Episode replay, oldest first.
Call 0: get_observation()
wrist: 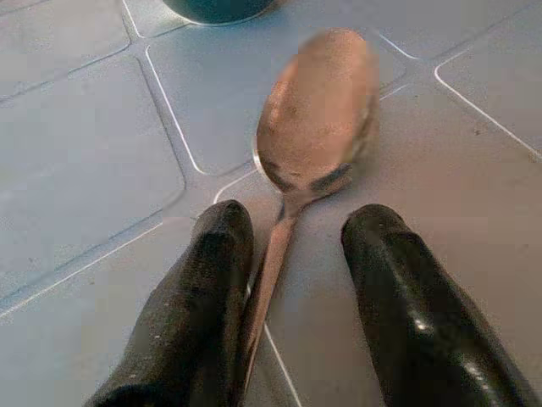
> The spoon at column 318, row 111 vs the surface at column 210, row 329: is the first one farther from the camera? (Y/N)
Y
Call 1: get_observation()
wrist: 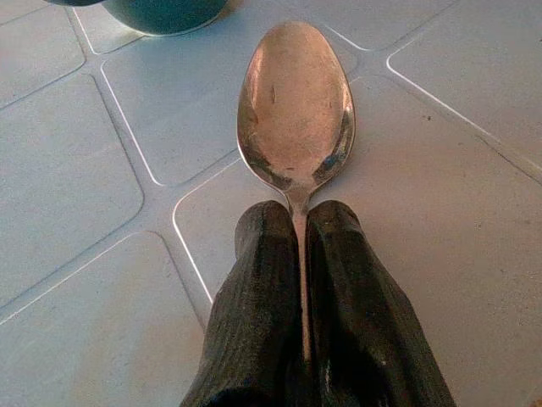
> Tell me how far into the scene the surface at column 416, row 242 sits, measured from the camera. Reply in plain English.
The distance between the lens and the surface at column 416, row 242 is 10.4 centimeters.
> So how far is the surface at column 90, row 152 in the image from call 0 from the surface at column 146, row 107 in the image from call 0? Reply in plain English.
A straight line from the surface at column 90, row 152 in the image from call 0 to the surface at column 146, row 107 in the image from call 0 would be 2.9 centimeters long.
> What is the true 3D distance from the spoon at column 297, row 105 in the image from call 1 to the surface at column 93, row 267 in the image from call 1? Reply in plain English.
Straight-line distance, the spoon at column 297, row 105 in the image from call 1 to the surface at column 93, row 267 in the image from call 1: 8.7 centimeters.
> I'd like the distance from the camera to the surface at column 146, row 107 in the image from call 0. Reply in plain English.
The surface at column 146, row 107 in the image from call 0 sits 14.5 centimeters from the camera.
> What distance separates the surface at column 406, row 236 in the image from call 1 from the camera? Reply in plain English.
Measured from the camera, the surface at column 406, row 236 in the image from call 1 is 10.5 centimeters away.
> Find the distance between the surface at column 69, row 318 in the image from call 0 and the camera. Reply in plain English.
The estimated depth of the surface at column 69, row 318 in the image from call 0 from the camera is 9.8 centimeters.
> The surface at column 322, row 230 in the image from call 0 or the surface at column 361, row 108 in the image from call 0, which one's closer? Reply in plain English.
Looking at the surface at column 361, row 108 in the image from call 0 and the surface at column 322, row 230 in the image from call 0, the camera sits closer to the surface at column 322, row 230 in the image from call 0.
